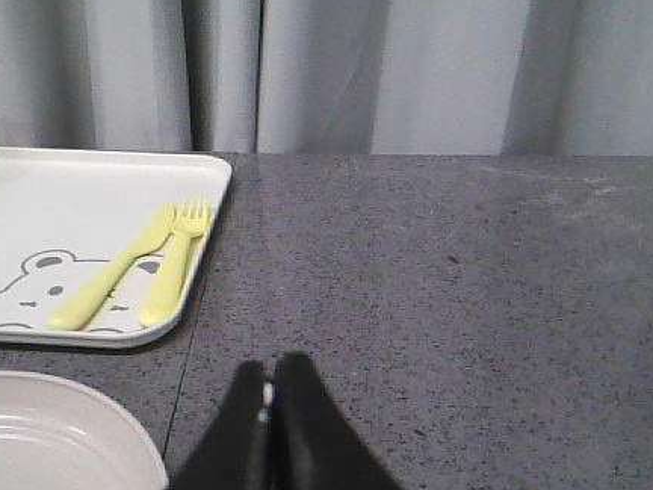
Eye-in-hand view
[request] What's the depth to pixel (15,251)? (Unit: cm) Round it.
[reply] Depth: 51 cm.
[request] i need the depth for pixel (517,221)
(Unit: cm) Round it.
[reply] Somewhere near 58 cm.
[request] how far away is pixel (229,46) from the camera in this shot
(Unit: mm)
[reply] It's about 642 mm away.
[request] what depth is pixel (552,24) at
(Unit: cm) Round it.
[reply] 66 cm.
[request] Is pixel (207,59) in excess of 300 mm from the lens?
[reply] yes
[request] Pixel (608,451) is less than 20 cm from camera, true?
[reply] no
